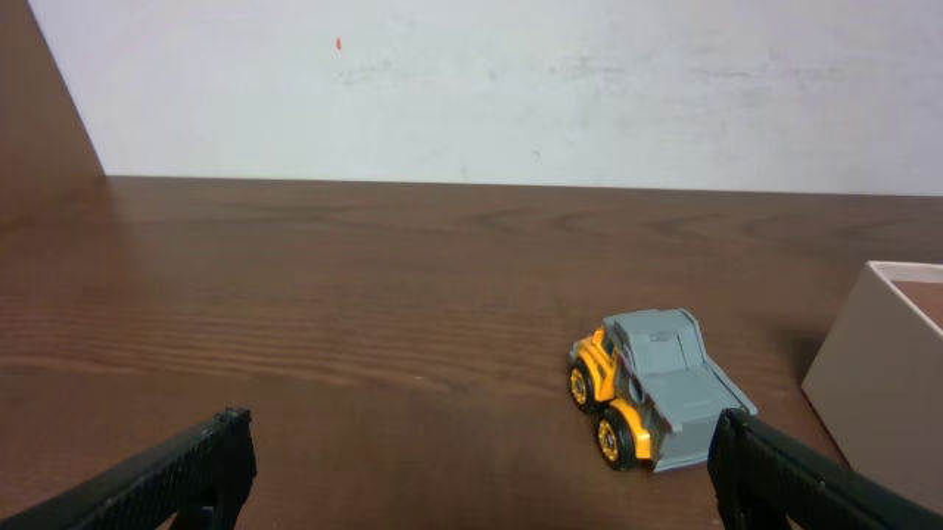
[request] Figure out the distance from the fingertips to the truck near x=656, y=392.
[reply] About 17.5 centimetres straight-line.
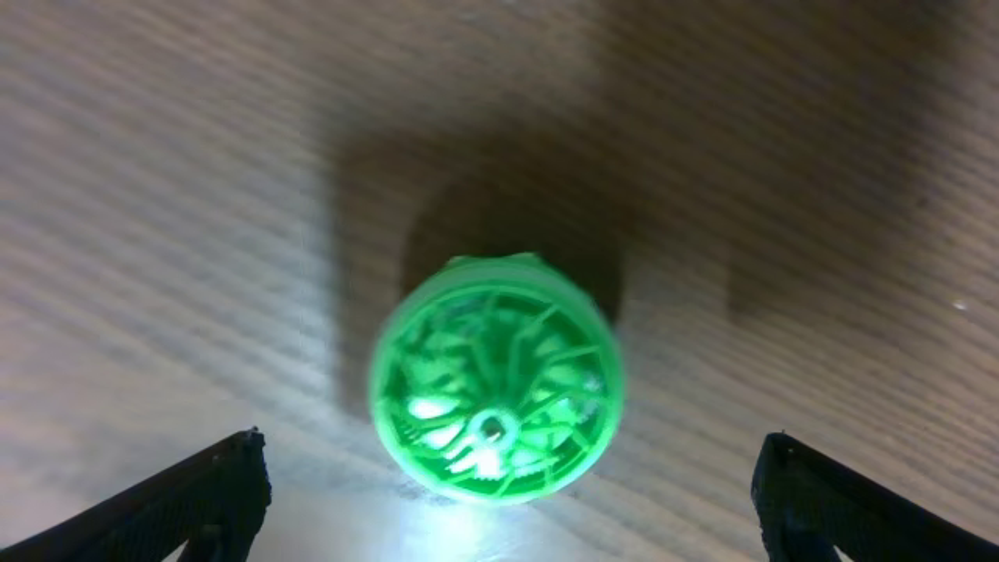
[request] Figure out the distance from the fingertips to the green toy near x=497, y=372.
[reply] About 1.7 centimetres straight-line.
